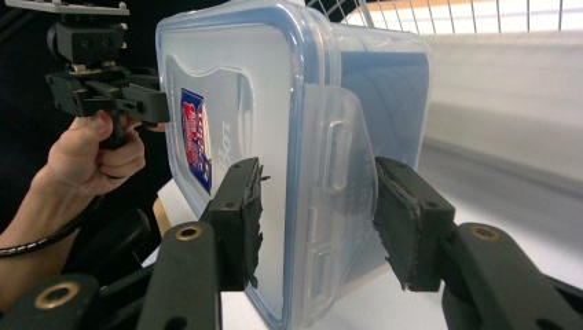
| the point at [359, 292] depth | 0.23 m |
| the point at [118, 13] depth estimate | 0.27 m |
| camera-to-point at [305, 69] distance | 0.08 m |
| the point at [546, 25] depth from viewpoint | 0.29 m |
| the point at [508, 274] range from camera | 0.06 m |
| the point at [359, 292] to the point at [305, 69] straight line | 0.20 m |
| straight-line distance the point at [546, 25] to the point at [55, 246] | 0.57 m |
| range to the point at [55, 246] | 0.34 m |
